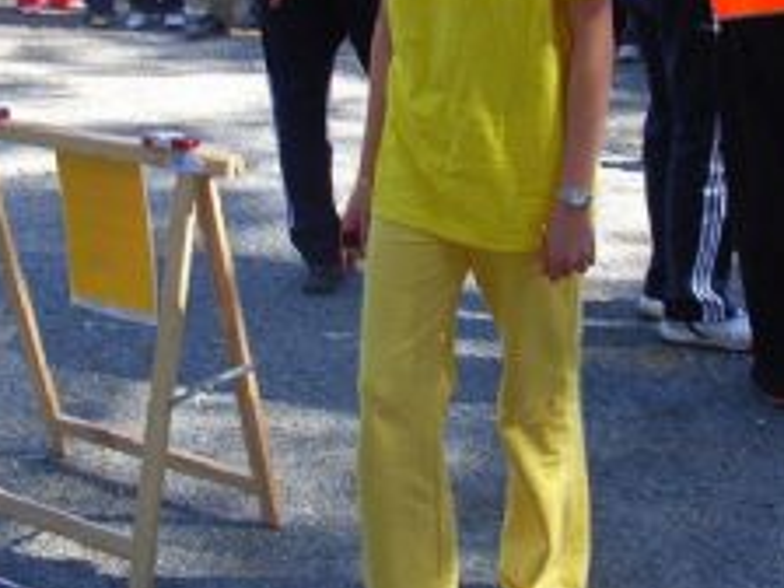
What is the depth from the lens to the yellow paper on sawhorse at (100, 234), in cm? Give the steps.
Edges: (99, 155), (115, 314)
Actual size across the line of sight ~ 36.8 cm
Apparent size = sqrt((115 - 99)**2 + (314 - 155)**2) = 160 px
Focal length ~ 1610 px
Depth = focal length * actual size / apparent size = 1610 * 36.8 / 160 = 370.3 cm
